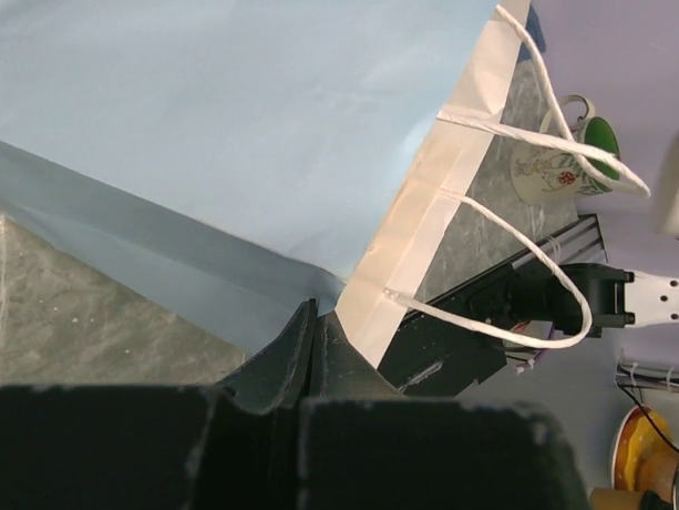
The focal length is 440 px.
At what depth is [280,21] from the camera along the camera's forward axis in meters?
0.181

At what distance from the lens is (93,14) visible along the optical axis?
19.5cm

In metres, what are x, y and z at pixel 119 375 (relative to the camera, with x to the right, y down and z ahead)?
(-0.172, 0.094, 0.333)

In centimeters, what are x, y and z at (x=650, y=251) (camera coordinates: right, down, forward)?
(52.4, -0.7, 72.6)

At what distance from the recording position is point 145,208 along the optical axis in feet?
0.490

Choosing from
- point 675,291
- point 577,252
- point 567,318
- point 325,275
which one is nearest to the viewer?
point 325,275

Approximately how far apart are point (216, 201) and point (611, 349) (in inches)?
33.43

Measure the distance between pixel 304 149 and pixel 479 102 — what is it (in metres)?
0.146

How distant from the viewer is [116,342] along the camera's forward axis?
334mm

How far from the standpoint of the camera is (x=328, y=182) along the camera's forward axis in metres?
0.140

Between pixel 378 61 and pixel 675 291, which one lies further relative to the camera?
pixel 675 291

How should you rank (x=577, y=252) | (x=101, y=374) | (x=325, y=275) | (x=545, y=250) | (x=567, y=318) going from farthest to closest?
1. (x=577, y=252)
2. (x=545, y=250)
3. (x=567, y=318)
4. (x=101, y=374)
5. (x=325, y=275)

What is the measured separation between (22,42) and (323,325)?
0.193 meters

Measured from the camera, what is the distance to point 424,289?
0.526 meters

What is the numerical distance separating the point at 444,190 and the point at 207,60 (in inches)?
5.64

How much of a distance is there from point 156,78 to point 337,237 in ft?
0.347

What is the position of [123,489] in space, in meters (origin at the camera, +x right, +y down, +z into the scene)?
(-0.015, 0.016, 0.029)

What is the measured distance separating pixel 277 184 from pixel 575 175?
0.552m

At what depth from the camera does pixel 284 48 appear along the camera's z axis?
17.3 centimetres

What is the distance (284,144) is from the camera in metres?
0.149

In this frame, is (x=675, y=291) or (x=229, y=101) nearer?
(x=229, y=101)

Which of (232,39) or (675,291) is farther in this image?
(675,291)

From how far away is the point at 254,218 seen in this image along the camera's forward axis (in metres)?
0.135
